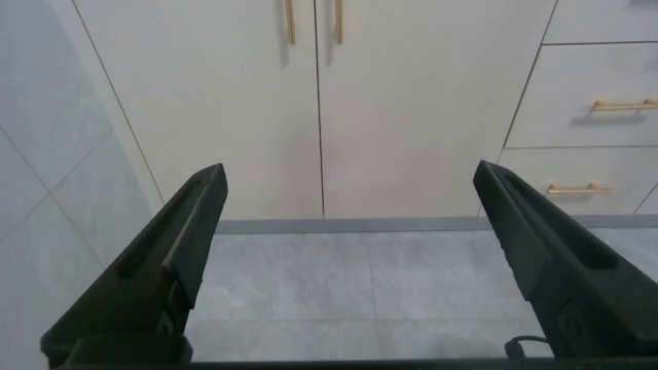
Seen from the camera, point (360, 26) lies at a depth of 0.592 m.
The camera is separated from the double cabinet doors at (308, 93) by 0.676 m.
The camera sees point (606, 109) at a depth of 0.707 m.
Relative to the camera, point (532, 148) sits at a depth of 0.779 m.
